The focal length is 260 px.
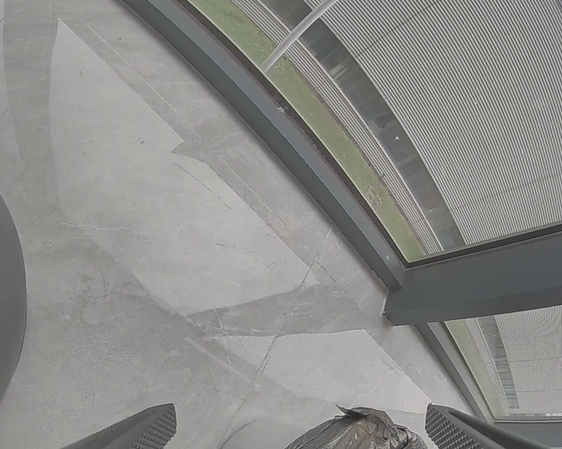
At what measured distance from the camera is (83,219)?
11.72 inches

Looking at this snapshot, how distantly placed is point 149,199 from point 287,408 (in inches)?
15.98

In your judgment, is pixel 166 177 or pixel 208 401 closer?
pixel 208 401

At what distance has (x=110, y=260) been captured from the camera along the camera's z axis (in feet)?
1.006

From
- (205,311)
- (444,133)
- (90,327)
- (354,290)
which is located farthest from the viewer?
(354,290)

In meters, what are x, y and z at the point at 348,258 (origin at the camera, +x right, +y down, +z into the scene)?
(0.162, 0.079, 0.618)

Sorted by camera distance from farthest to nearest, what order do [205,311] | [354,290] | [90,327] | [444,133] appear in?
[354,290]
[444,133]
[205,311]
[90,327]

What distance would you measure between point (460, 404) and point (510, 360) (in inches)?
13.88

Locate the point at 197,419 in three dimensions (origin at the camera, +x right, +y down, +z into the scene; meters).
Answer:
(-0.122, 0.265, 0.295)

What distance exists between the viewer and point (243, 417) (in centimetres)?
33.5

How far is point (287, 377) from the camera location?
407mm

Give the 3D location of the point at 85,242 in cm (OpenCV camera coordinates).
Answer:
(-24.6, 1.3, 29.2)

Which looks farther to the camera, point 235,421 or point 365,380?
point 365,380

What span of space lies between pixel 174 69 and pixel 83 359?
0.497 m

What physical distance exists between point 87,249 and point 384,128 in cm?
54.2

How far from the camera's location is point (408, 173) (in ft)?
1.784

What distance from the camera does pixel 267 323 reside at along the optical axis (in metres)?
0.422

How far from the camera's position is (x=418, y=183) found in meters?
0.546

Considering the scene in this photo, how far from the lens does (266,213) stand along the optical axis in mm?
498

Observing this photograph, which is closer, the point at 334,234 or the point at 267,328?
the point at 267,328

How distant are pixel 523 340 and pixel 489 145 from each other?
721 mm

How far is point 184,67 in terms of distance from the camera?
0.476 m

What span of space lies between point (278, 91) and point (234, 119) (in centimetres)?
12.0
